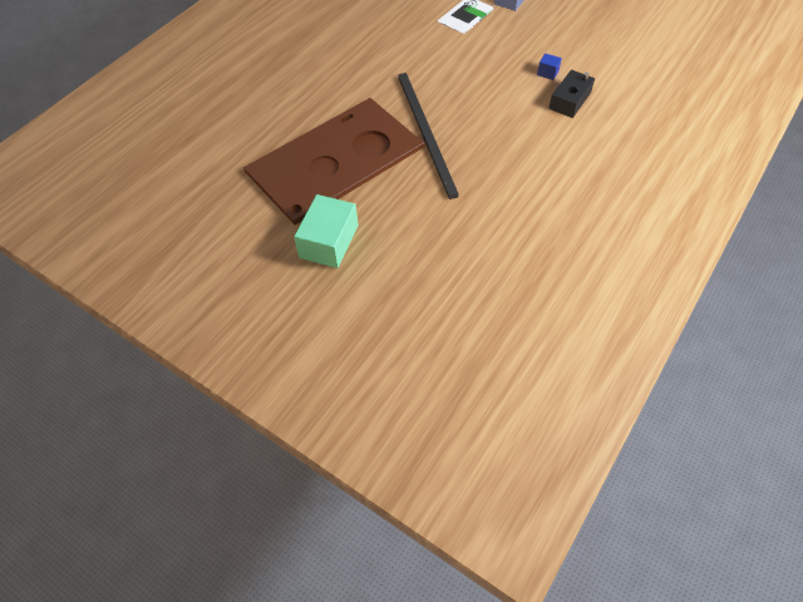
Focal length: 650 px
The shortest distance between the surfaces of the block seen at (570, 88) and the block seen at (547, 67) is 2.0 cm.
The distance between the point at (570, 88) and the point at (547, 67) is 5.8 cm.
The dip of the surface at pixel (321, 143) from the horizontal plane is 0°.
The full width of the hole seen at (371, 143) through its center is 5.3 cm.
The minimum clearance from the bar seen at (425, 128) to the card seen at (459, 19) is 13.8 cm.
